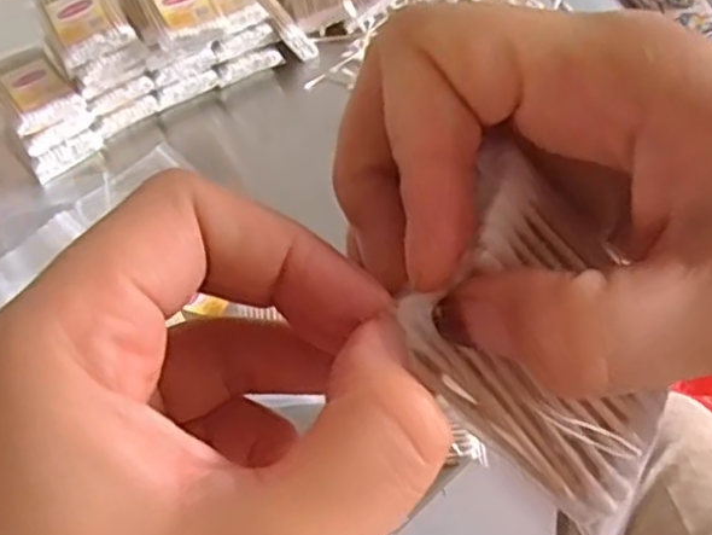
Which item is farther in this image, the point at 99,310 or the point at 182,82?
the point at 182,82

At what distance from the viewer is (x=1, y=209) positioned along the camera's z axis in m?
0.68

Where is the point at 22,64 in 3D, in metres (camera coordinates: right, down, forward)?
(-0.269, -0.163, 0.665)

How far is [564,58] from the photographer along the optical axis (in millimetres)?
145

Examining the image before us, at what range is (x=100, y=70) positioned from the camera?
2.106ft

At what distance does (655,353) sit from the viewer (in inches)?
5.48

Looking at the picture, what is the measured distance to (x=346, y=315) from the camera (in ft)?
0.51

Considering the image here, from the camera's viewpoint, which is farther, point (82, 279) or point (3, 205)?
point (3, 205)

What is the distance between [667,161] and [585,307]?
0.03m

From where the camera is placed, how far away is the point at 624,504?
0.19 m

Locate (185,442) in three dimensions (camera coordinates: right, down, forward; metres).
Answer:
(-0.028, 0.028, 0.134)

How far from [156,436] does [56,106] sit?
1.903ft

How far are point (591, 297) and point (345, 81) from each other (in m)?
0.65

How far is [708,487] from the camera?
1.892 ft

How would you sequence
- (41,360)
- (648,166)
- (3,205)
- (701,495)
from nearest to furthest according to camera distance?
1. (41,360)
2. (648,166)
3. (701,495)
4. (3,205)

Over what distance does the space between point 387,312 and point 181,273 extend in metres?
0.04

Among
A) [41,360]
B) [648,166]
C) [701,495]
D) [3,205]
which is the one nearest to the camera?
[41,360]

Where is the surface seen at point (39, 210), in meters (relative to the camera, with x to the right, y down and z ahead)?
(-0.263, -0.047, 0.686)

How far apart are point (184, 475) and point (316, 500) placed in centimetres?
2.2

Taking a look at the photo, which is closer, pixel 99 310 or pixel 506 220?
pixel 99 310

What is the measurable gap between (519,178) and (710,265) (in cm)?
4.4

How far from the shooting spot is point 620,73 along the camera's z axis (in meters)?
0.14

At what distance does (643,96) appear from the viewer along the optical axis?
5.59 inches
